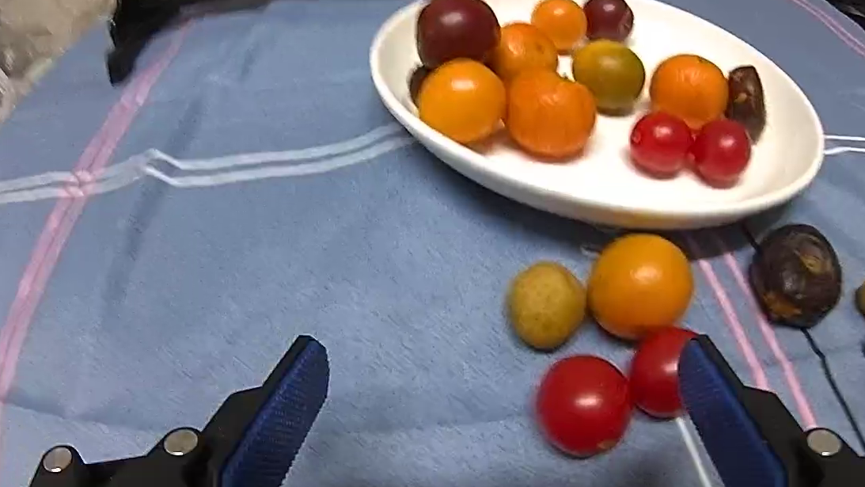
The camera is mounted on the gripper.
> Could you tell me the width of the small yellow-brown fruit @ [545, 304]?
Approx. 2.8 cm
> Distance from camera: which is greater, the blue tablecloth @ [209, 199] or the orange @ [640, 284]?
The blue tablecloth
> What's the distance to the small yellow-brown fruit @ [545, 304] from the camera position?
Approx. 15.4 cm
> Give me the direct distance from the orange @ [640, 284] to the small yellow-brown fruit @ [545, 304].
Approx. 3.1 cm
